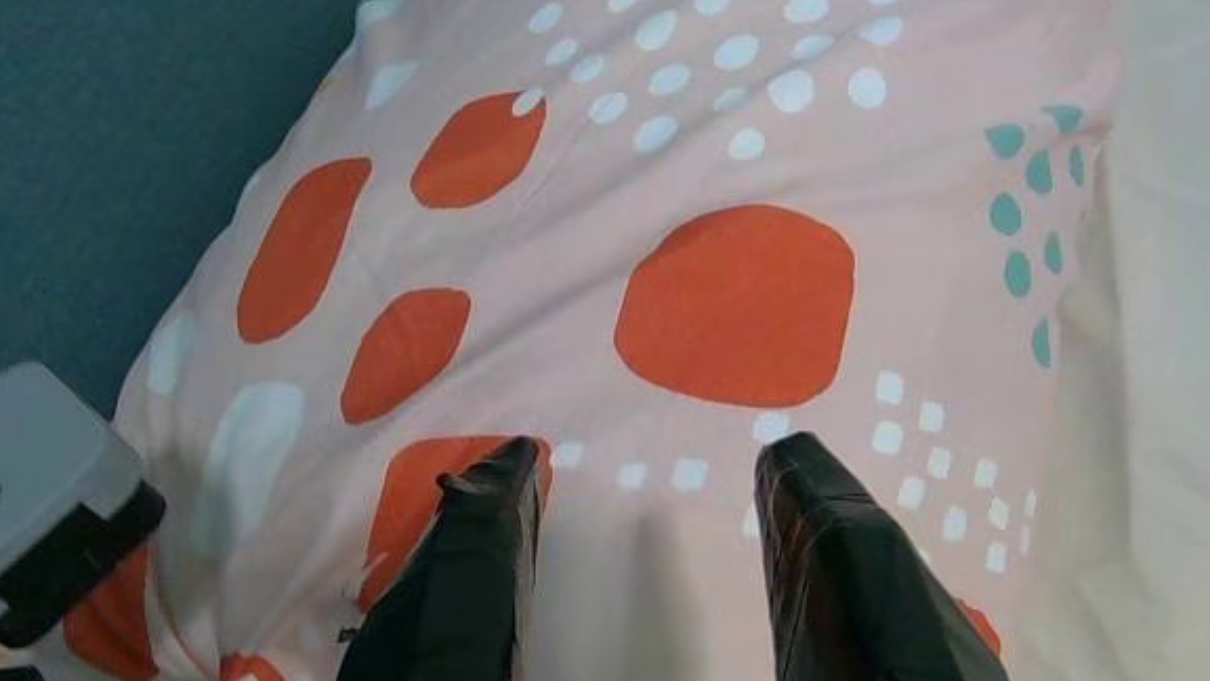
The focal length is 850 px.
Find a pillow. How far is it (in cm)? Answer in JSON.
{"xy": [729, 295], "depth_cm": 20.6}
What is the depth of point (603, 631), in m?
0.179
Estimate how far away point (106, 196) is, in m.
0.361
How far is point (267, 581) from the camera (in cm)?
20.2
